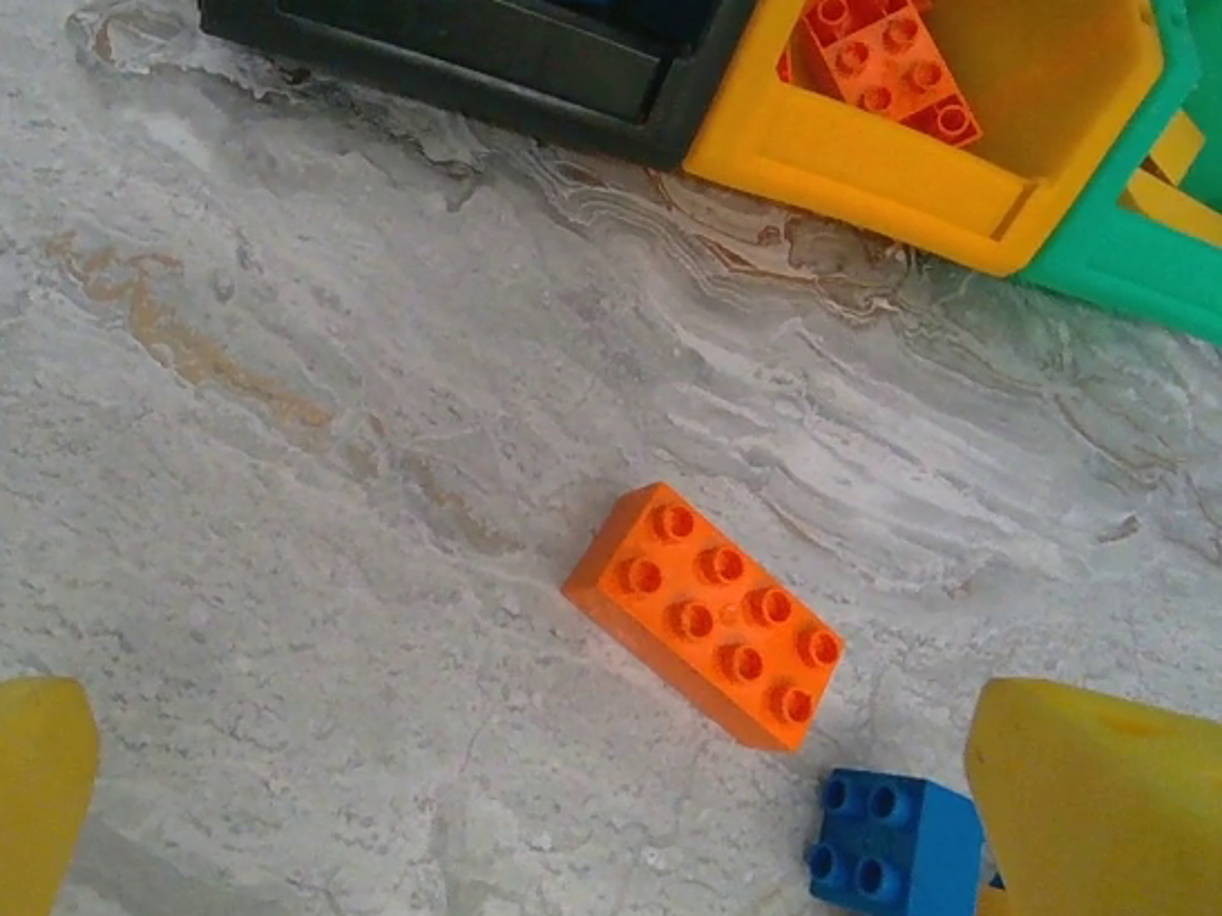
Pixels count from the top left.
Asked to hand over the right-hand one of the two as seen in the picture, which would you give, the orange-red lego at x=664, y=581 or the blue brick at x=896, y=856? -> the blue brick
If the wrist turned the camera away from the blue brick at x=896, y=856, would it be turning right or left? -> left
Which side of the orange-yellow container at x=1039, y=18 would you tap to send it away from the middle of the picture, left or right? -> left
